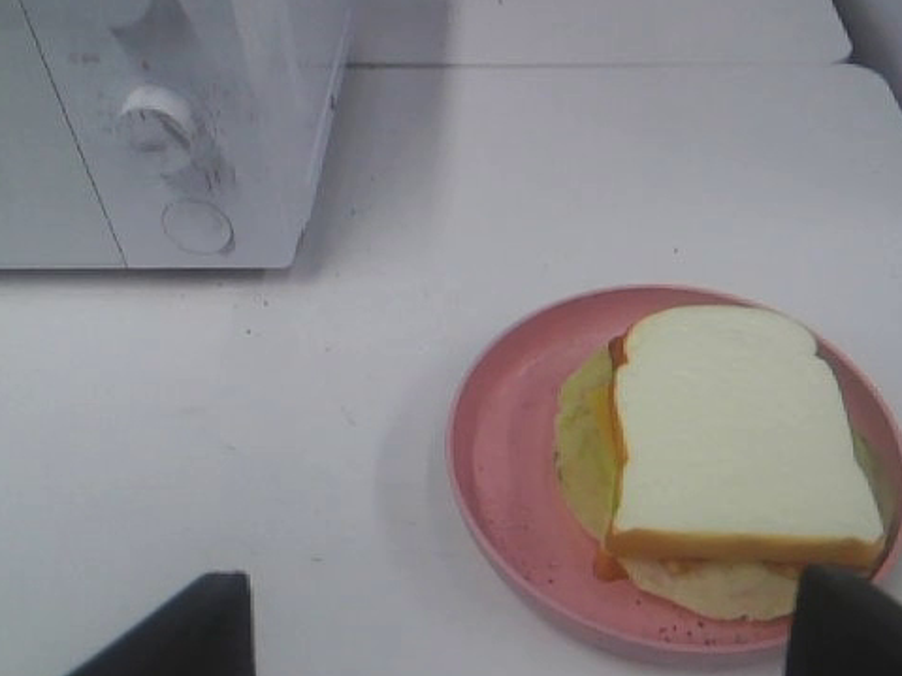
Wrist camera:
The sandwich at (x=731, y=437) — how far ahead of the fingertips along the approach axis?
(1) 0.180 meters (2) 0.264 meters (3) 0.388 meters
2
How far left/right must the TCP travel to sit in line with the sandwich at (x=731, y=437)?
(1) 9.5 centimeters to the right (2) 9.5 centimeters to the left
1
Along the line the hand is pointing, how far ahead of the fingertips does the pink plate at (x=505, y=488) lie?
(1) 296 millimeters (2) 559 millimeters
1
